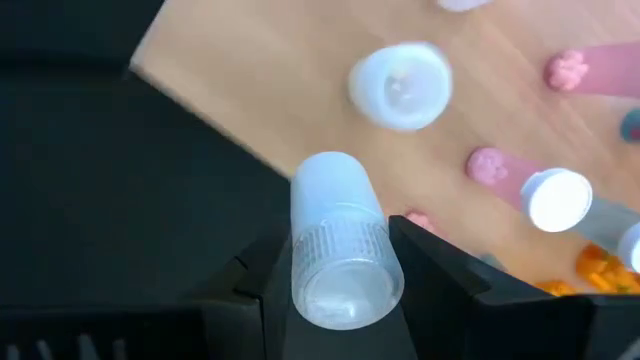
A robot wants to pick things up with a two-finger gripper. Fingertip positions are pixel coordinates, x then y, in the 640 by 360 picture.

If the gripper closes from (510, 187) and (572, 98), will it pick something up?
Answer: No

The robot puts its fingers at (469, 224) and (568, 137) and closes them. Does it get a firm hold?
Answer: Yes

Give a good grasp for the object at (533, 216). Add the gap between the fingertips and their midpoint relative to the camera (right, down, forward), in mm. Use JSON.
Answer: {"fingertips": [[488, 221], [544, 137]], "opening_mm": 49, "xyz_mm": [98, 1, 162]}

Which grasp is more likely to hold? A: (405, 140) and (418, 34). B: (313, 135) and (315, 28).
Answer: A

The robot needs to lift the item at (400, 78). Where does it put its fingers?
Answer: [[379, 144], [398, 25]]

